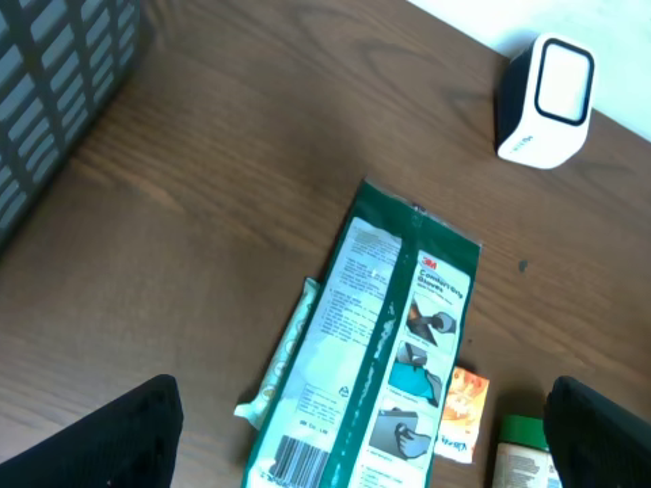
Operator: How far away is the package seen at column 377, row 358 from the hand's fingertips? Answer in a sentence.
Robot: Distance is 26.8 cm.
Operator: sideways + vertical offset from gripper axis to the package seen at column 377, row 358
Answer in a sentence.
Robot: The gripper should go 1.5 cm right and 16.7 cm down.
